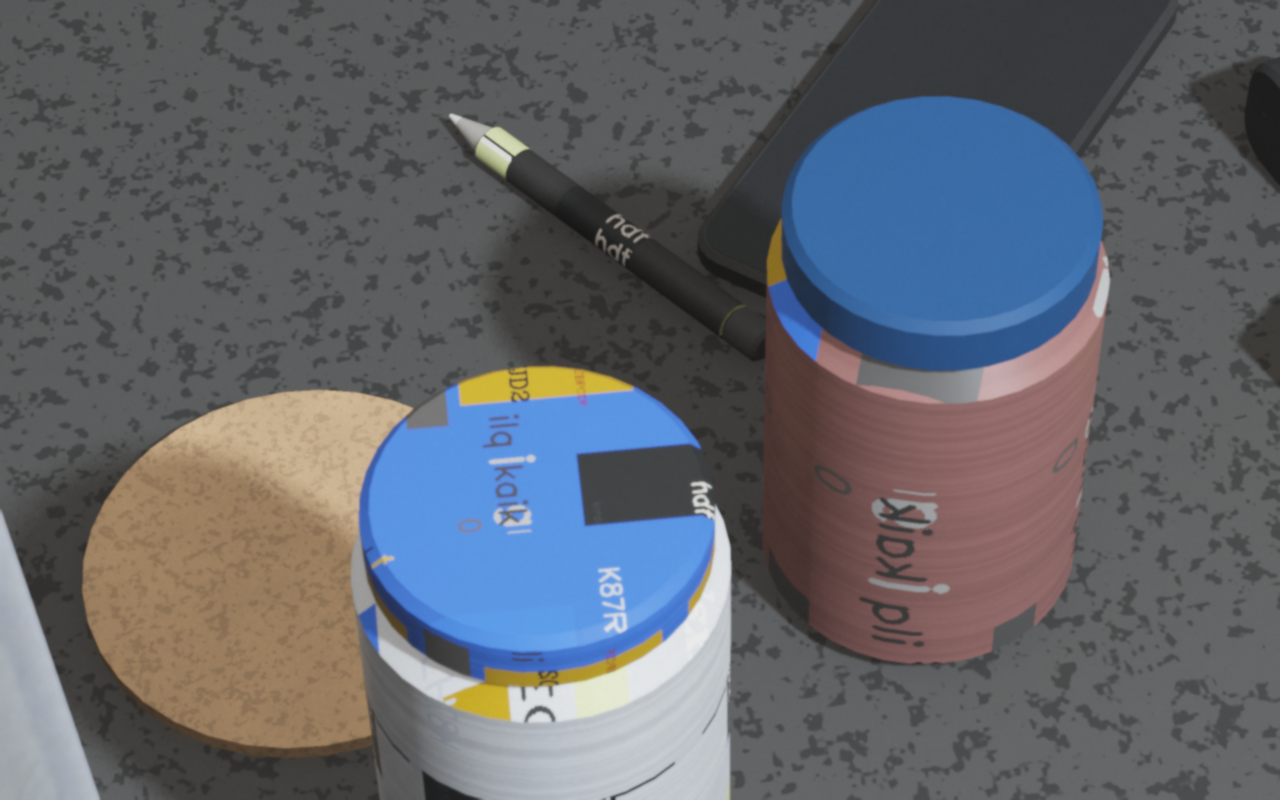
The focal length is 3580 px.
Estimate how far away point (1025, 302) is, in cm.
70.8
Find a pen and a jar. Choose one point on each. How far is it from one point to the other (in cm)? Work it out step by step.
Pen: pixel (618, 238), depth ≈ 86.5 cm
Jar: pixel (930, 377), depth ≈ 71.7 cm
Offset across the image ≈ 7.2 cm
Depth offset = 86.5 - 71.7 = 14.8 cm
Total distance = √(offset across the image² + depth offset²) = √(7.2² + 14.8²) = 16.5 cm
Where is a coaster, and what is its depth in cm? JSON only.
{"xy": [242, 574], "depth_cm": 81.0}
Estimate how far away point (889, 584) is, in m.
0.768
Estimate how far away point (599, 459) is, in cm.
64.4
